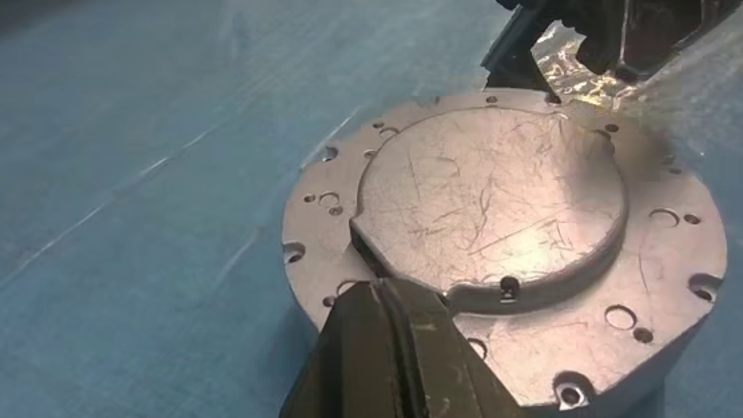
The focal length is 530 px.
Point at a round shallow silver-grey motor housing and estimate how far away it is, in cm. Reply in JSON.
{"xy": [568, 245], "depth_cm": 10.6}
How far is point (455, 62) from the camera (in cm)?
29.0
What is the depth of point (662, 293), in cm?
10.2
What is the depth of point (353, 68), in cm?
30.2
